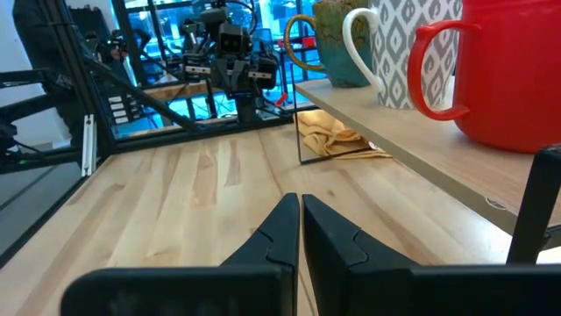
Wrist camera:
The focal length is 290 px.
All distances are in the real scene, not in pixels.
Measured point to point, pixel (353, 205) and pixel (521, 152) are twenty-five centimetres apart.
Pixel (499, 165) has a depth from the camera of seventeen centimetres.
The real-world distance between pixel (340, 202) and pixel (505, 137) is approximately twenty-seven centimetres.
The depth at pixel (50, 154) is seventy-four centimetres.
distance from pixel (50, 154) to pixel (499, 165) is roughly ninety-three centimetres
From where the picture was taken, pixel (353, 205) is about forty-one centimetres away.
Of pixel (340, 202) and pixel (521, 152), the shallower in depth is pixel (521, 152).
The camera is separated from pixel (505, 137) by seventeen centimetres.
